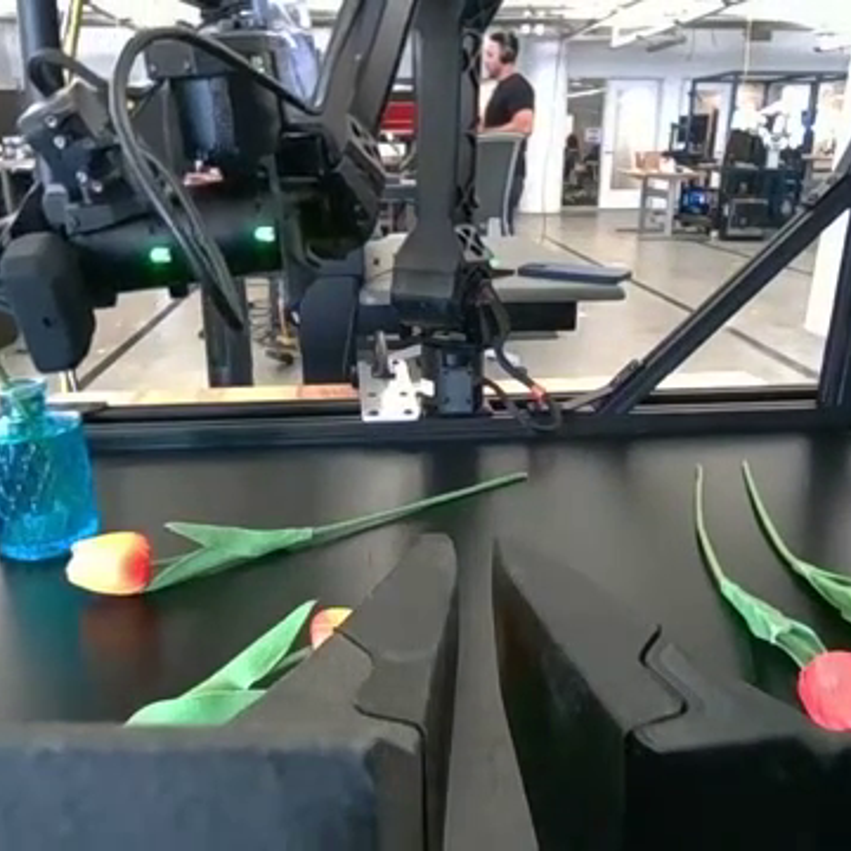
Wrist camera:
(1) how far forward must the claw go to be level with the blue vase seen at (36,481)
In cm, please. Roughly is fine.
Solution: 33
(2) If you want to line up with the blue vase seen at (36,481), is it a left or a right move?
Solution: left
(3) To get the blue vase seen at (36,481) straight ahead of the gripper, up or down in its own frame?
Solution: down
